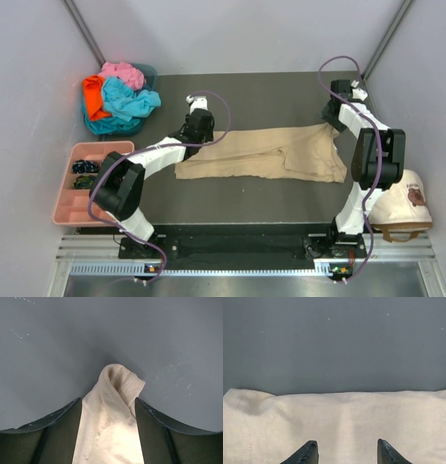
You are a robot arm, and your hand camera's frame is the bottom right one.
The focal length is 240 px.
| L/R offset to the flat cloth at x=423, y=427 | 2.8 inches right |
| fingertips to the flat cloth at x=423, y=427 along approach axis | 2.1 inches |
